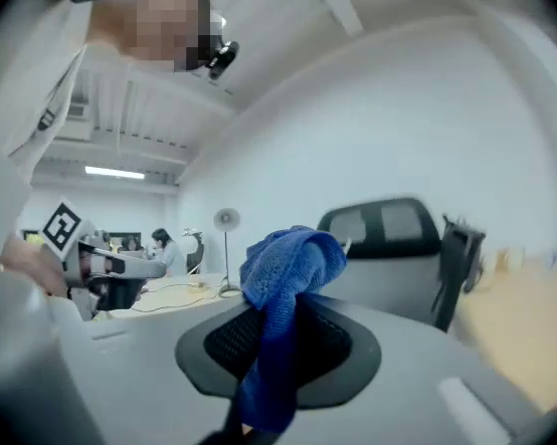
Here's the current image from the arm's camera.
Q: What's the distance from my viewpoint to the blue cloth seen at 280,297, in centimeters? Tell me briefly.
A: 8.6 centimetres.
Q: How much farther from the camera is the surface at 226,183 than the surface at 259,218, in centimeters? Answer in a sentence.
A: The gap is 34.5 centimetres.
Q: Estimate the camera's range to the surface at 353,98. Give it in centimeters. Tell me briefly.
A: About 87.3 centimetres.
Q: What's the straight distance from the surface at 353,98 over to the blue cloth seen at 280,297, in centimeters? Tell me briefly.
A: About 137.0 centimetres apart.
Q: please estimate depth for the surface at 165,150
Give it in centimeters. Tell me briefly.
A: Estimated at 208.8 centimetres.
